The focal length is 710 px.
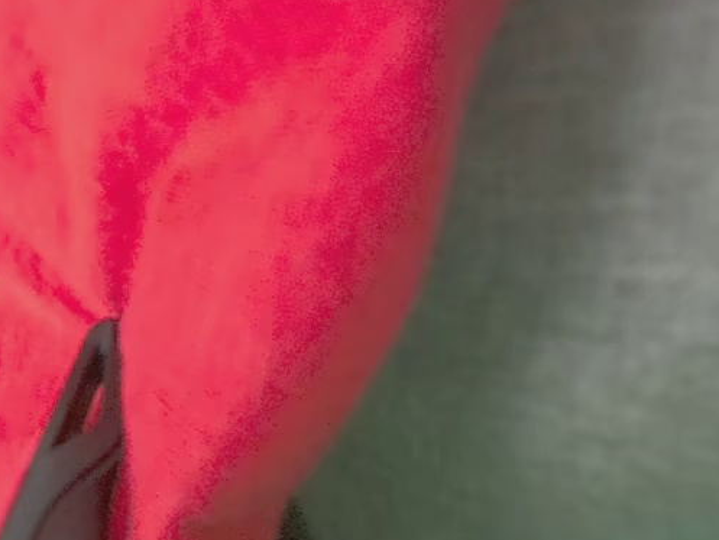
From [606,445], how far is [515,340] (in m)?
0.014

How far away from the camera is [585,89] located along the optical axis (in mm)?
79

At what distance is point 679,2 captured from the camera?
0.074m

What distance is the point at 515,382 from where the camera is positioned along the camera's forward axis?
0.087 metres

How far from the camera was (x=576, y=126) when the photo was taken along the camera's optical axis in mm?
80

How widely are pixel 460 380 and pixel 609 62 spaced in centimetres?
3.7

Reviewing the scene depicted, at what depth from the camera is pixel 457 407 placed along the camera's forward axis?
0.292ft

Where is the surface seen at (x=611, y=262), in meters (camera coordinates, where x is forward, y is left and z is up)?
(0.081, -0.024, 0.001)

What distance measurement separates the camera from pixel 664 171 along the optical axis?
77 mm

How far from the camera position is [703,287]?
0.077m

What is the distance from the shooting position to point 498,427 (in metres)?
0.088

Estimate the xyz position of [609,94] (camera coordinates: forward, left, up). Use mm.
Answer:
(78, -23, 17)

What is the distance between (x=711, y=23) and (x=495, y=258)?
28mm

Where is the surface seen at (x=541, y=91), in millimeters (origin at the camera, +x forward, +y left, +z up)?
(81, -18, 18)

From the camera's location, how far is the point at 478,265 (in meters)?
0.087
